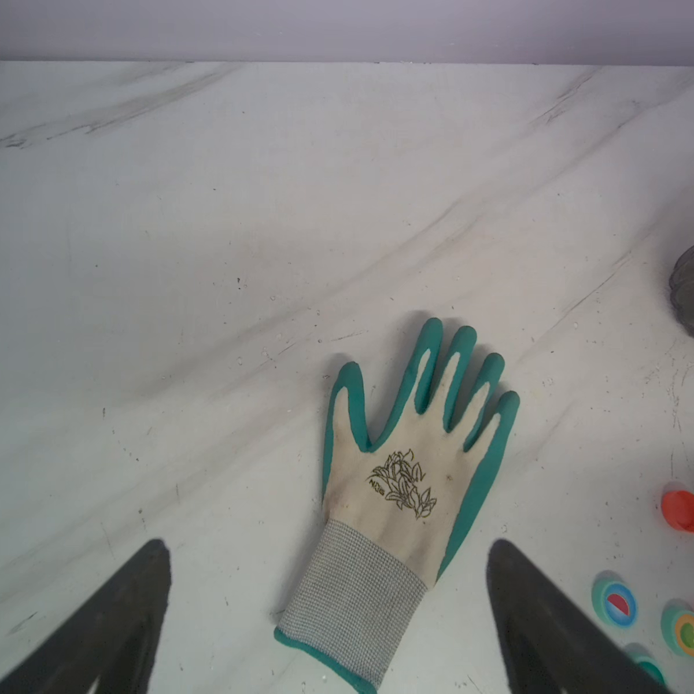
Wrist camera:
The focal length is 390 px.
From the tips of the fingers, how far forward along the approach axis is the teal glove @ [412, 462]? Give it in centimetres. Approximately 13.9 cm.
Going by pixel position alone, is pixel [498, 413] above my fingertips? Yes.
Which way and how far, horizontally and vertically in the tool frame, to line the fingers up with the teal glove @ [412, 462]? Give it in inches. Right 2.1 in and down 3.9 in.
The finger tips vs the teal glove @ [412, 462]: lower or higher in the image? Lower.
